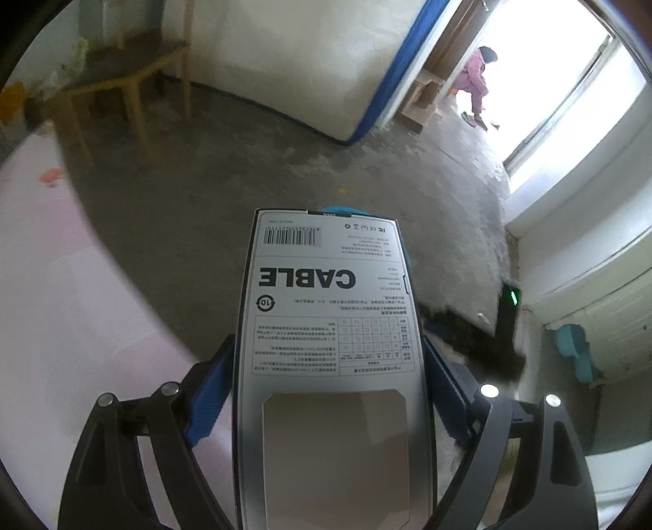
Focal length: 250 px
> From this vantage point, how far off is the spot at (298, 414) in millimeters? Reply in plain English.
It's roughly 76 millimetres from the lens.
> What's the z-distance of the spot at (386, 95) from the camera in millimeters? Reply in plain English.
Somewhere near 783 millimetres.
> Find the distance between the spot at (351, 409) and the camera. I need it in millimeters. Reply in plain English.
79 millimetres.
> Estimate depth: the spot at (387, 245). I need it in millimeters. Reply in plain English.
Close to 124 millimetres.
